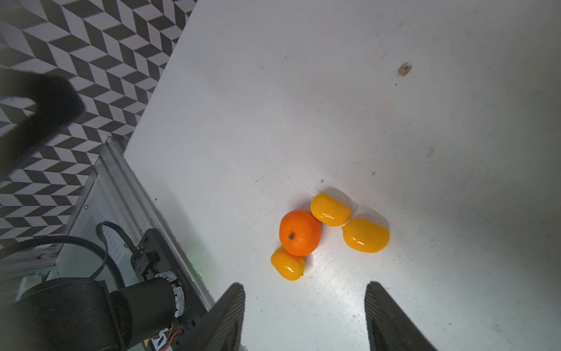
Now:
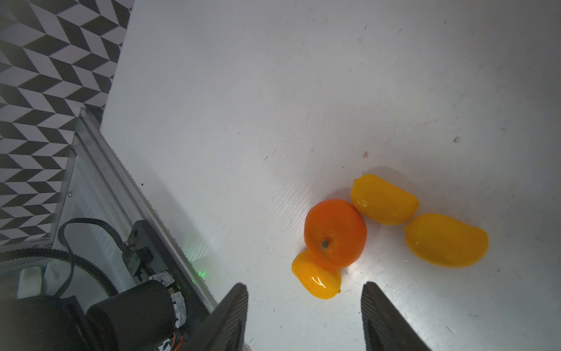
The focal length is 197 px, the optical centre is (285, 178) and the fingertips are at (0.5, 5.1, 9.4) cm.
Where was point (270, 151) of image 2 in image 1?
[259, 176]
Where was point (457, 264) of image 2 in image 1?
[373, 250]
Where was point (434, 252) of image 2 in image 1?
[360, 243]
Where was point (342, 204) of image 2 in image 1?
[305, 213]
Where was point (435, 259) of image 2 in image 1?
[361, 248]
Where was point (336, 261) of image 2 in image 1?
[300, 252]
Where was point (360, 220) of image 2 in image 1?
[316, 224]
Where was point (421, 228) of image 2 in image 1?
[352, 228]
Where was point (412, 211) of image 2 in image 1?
[347, 217]
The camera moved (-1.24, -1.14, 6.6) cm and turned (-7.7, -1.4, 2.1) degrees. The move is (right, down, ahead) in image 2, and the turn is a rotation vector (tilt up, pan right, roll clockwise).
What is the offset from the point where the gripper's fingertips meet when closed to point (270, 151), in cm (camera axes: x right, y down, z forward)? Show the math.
Same point in image 1: (259, 176)
Lens distortion: small
Without the rotation = (259, 176) rotated by (7.7, 1.4, -2.1) degrees = (263, 150)
Shift in x = 263 - 270 = -7 px, too small to triangulate
Depth by eye ~ 17.3 cm
Right of the camera ~ -1.3 cm
Down from the camera ~ -2.2 cm
From the fingertips = (right, down, depth) - fingertips = (-1.3, -2.2, 17.3) - (0.5, 5.1, 9.4) = (-1.8, -7.3, 7.9) cm
Between the fingers? no
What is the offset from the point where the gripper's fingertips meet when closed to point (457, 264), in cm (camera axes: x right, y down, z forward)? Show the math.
Same point in image 1: (373, 250)
Lens distortion: small
Without the rotation = (373, 250) rotated by (7.7, 1.4, -2.1) degrees = (377, 219)
Shift in x = 377 - 457 = -80 px
Pixels from centre = 377 - 285 = 92 px
Depth = (focal length * move right - pixels from centre * move ahead) / shift = (197 * (-1.24) - 92 * 6.6) / (-80) = (-244.28 - 607.2) / (-80) = -851.48 / (-80) = 10.6 cm
Right of the camera ~ 9.3 cm
Down from the camera ~ 4.3 cm
From the fingertips = (right, down, depth) - fingertips = (9.3, 4.3, 10.6) - (0.5, 5.1, 9.4) = (8.8, -0.8, 1.2) cm
Between the fingers? no
